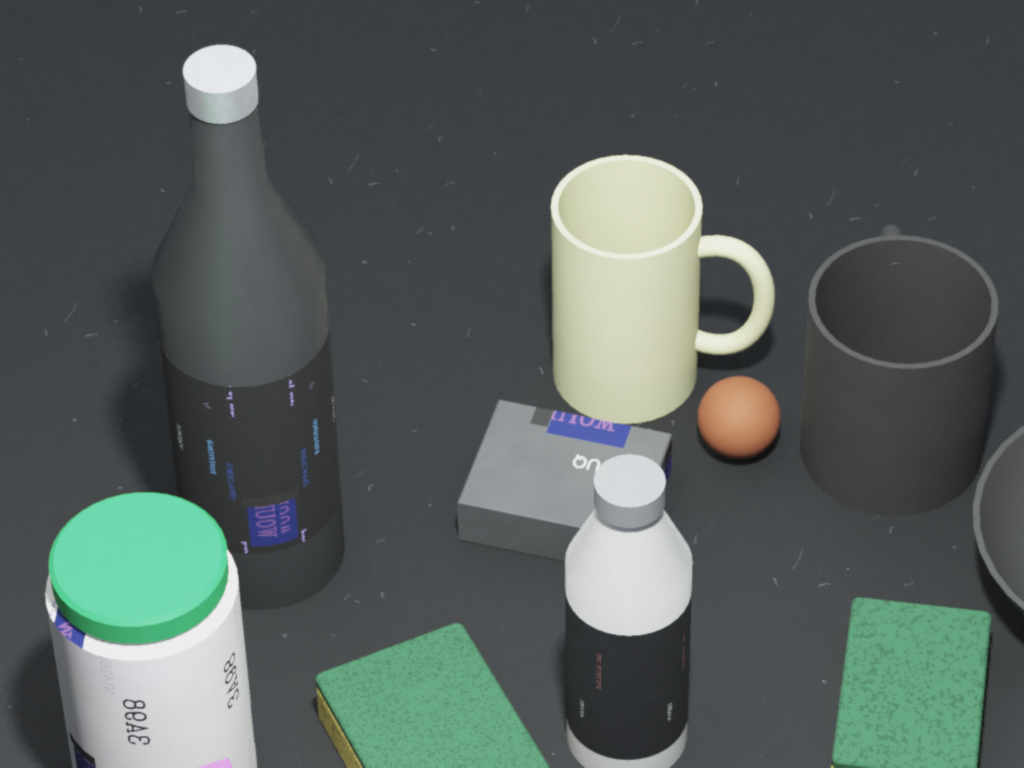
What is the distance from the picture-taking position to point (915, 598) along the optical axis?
1.749 meters

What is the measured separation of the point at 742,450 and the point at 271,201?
30.3 centimetres

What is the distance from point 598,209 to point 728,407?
118 millimetres

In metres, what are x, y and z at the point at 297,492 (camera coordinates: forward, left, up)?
(1.700, 0.097, -0.049)

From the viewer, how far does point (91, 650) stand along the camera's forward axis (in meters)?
1.561

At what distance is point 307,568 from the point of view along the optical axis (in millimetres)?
1740

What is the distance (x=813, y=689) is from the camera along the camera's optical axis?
5.615 ft

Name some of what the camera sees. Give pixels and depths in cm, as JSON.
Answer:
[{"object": "bottle", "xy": [628, 624], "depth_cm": 159.9}, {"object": "jar", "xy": [149, 637], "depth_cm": 155.3}]

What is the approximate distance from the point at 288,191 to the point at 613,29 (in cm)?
21.2

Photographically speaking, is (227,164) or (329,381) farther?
(329,381)

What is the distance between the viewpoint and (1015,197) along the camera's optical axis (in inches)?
76.23

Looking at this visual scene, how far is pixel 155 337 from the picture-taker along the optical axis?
1875 millimetres

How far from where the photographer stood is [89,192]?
194.9cm

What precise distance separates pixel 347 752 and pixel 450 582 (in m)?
0.122

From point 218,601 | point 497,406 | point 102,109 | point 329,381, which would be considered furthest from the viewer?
point 102,109

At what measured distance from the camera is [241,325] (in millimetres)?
1615

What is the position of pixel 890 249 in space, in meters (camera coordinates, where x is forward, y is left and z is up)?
(1.776, -0.179, 0.064)

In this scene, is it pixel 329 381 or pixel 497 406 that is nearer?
pixel 329 381
